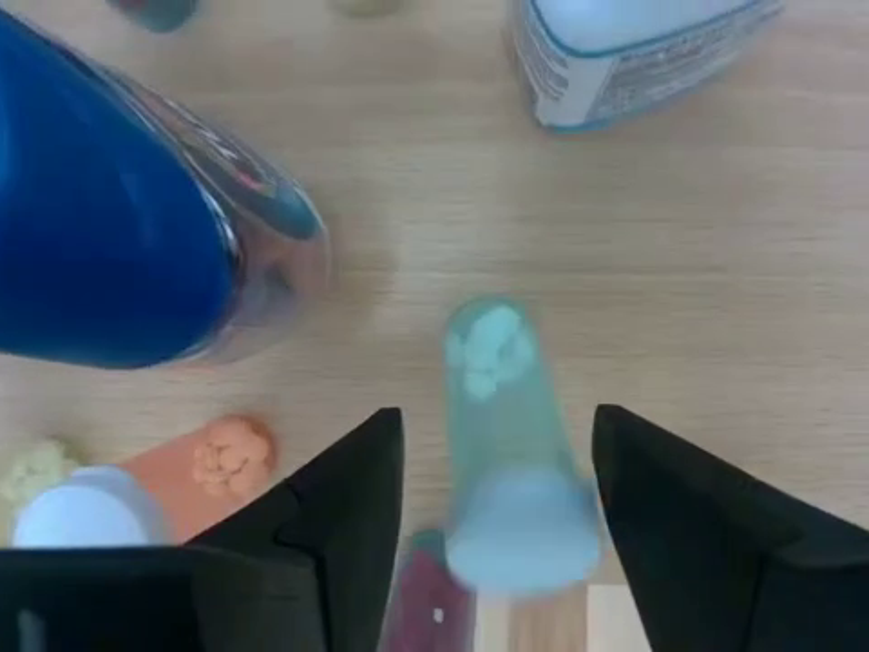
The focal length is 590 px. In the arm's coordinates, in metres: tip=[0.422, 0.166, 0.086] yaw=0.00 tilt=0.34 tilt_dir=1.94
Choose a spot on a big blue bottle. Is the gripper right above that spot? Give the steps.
Big blue bottle: pixel (85, 236)
Where the gripper would land: (505, 398)
Gap right in the image ≈ -0.048 m
Gap up in the image ≈ 0.032 m
Image right, in the arm's axes = (cos(yaw), sin(yaw)) = (cos(0.00), sin(0.00)) = (1.000, 0.000)
Image up, in the arm's axes = (-sin(yaw), cos(yaw)) = (0.000, 1.000)
Move = gap right · image right + gap up · image up = -0.048 · (1.000, 0.000) + 0.032 · (0.000, 1.000) = (-0.048, 0.032) m
Goal = tip + move = (0.422, 0.166) + (-0.048, 0.032) = (0.374, 0.198) m
Distance to move = √((-0.048)² + 0.032²) = 0.058 m
Lined up (within 0.02 m)? 0.058 ≥ 0.02, so no
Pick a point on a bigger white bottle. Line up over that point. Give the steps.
Bigger white bottle: pixel (612, 53)
Where the gripper would land: (505, 398)
Gap right in the image ≈ 0.019 m
Gap up in the image ≈ 0.063 m
Image right, in the arm's axes = (cos(yaw), sin(yaw)) = (cos(0.00), sin(0.00)) = (1.000, 0.000)
Image up, in the arm's axes = (-sin(yaw), cos(yaw)) = (0.000, 1.000)
Move = gap right · image right + gap up · image up = 0.019 · (1.000, 0.000) + 0.063 · (0.000, 1.000) = (0.019, 0.063) m
Goal = tip + move = (0.422, 0.166) + (0.019, 0.063) = (0.441, 0.229) m
Distance to move = √(0.019² + 0.063²) = 0.066 m
Lined up already (within 0.02 m)? 0.066 ≥ 0.02, so no
